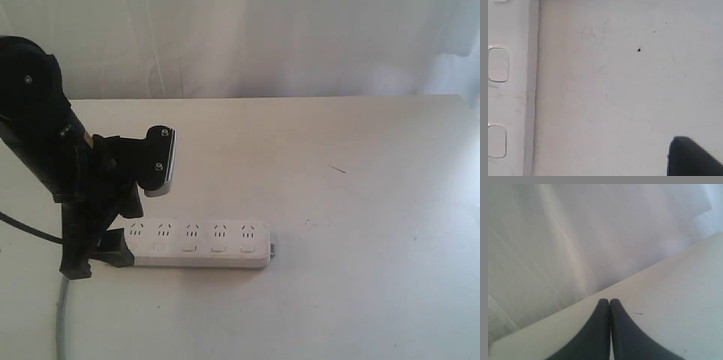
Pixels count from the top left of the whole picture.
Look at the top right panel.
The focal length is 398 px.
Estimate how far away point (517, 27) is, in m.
0.209
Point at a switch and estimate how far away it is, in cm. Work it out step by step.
Position in the image: (496, 141)
Edge pixels: (496, 125), (496, 157)
Size in the image = 157 - 125 = 32 px
Actual size ≈ 1.8 cm
Depth = focal length · actual size / size in the image = 398 · 1.8 / 32 = 22.4 cm
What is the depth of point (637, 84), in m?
0.229
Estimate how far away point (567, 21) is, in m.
0.230
